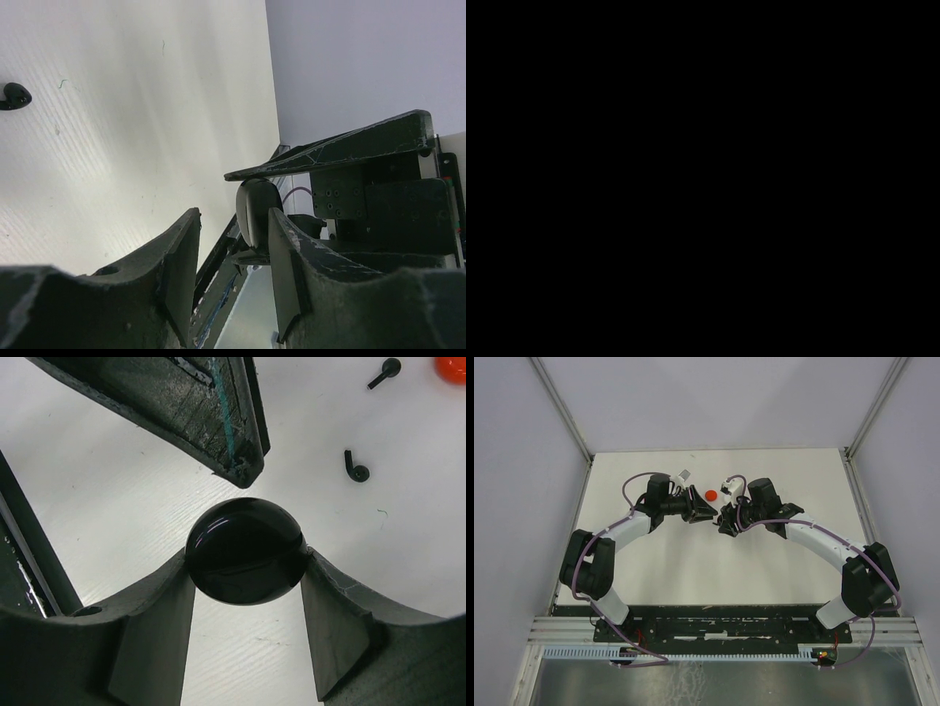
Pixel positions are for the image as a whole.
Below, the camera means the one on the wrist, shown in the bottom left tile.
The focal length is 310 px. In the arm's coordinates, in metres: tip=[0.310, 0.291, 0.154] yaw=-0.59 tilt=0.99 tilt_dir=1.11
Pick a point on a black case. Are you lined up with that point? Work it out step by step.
Black case: at (245, 552)
Where the gripper would land, going straight down: (249, 551)
Gap right in the picture ~ 0.006 m
Gap up in the picture ~ 0.000 m
Picture right, in the arm's axes = (cos(yaw), sin(yaw)) = (cos(-0.59), sin(-0.59)) = (0.831, -0.556)
Picture up, in the arm's axes = (-sin(yaw), cos(yaw)) = (0.556, 0.831)
Move = gap right * picture right + gap up * picture up = 0.006 * (0.831, -0.556) + 0.000 * (0.556, 0.831) = (0.005, -0.003) m
Target = tip + move = (0.310, 0.291) + (0.005, -0.003) = (0.315, 0.288) m
Length of the move = sqrt(0.005**2 + (-0.003)**2) = 0.006 m
Lined up (within 0.02 m)? 0.006 < 0.02, so yes
